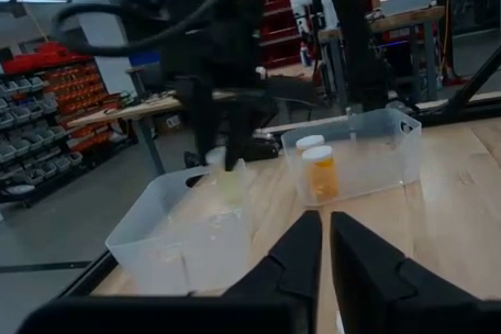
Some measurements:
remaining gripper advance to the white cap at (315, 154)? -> Roughly 39.4 cm
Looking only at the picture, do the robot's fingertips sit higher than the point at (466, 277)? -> Yep
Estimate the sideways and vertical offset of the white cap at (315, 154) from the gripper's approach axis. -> Right by 1.4 cm and down by 10.1 cm
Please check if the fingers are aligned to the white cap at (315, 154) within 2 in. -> Nope
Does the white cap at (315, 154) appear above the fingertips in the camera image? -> Yep
